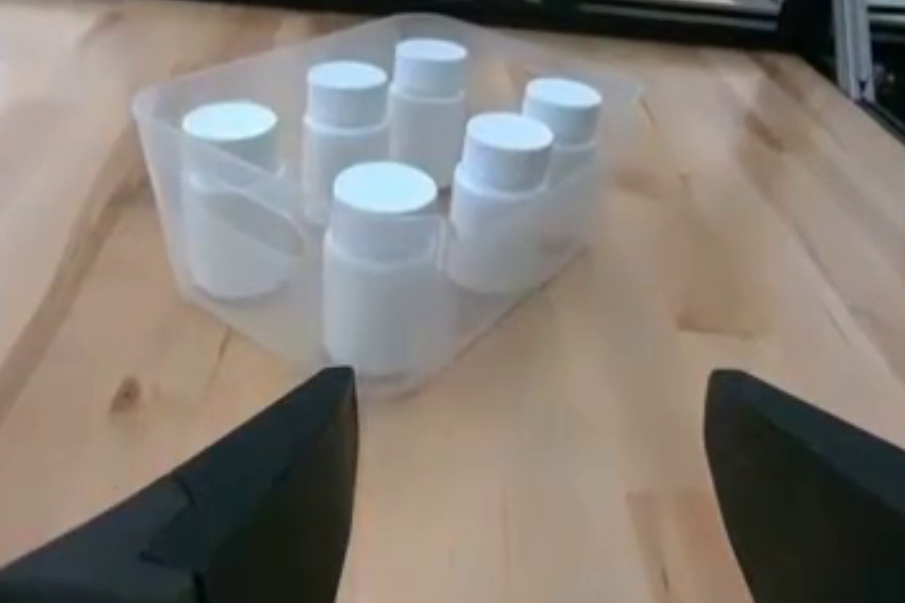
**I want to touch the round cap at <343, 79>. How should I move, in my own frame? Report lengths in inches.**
left: 2.5, then up: 0.3, then forward: 10.7

